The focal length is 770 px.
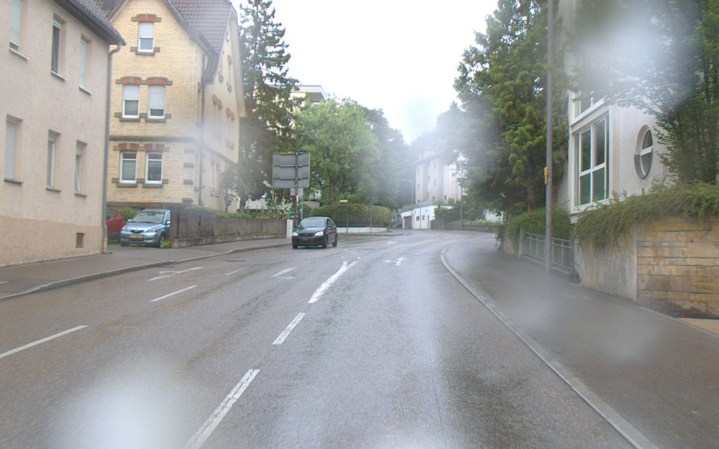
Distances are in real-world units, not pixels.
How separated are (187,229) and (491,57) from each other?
46.1ft

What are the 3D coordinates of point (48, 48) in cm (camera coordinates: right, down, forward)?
(-826, -446, 2067)

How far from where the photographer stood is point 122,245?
103 ft

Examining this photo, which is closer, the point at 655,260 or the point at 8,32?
the point at 655,260

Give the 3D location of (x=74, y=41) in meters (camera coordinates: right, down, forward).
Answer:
(-8.19, -5.02, 22.30)

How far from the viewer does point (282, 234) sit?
45997 mm

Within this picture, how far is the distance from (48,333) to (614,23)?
36.4 ft

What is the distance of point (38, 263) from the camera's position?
800 inches

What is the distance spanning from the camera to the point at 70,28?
2195cm

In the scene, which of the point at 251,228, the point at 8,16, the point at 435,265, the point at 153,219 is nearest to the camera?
the point at 8,16

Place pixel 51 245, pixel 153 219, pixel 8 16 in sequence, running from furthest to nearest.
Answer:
pixel 153 219 → pixel 51 245 → pixel 8 16

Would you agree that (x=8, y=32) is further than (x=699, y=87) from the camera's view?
Yes

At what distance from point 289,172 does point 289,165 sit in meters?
0.48

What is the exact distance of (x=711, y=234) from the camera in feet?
39.1

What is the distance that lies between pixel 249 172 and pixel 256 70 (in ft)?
26.8

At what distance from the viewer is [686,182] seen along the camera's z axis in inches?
573

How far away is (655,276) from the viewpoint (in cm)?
1267

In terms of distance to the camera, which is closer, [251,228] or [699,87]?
[699,87]

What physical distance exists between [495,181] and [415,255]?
4.55 m

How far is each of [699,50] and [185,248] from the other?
2293cm

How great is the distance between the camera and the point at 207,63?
132ft

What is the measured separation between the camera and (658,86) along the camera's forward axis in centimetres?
1475

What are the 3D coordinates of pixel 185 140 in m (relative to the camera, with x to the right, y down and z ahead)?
(-8.33, -3.87, 37.24)
